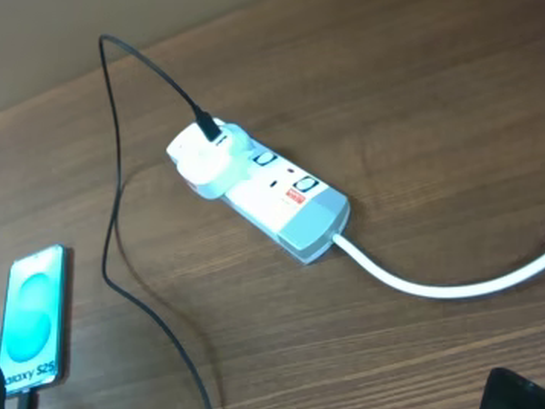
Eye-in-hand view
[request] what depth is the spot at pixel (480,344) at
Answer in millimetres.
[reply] 344mm, roughly.
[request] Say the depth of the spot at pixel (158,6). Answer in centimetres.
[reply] It's about 66.0cm away.
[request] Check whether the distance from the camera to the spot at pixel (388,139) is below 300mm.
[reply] no
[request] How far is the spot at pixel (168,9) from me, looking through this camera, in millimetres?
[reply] Close to 667mm.
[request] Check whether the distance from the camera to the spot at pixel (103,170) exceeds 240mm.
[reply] yes
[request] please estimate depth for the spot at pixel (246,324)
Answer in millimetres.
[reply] It's about 404mm away.
